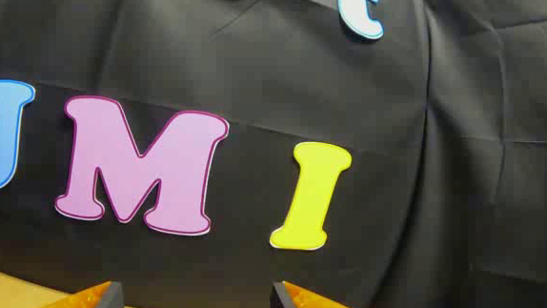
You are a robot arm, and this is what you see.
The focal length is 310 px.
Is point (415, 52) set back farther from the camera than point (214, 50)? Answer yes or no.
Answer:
Yes
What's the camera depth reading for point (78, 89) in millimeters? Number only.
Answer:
510
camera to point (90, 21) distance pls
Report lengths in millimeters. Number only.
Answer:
497
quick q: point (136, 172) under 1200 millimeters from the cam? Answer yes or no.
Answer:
Yes
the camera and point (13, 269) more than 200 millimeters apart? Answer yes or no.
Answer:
Yes
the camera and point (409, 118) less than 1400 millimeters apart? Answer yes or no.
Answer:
Yes
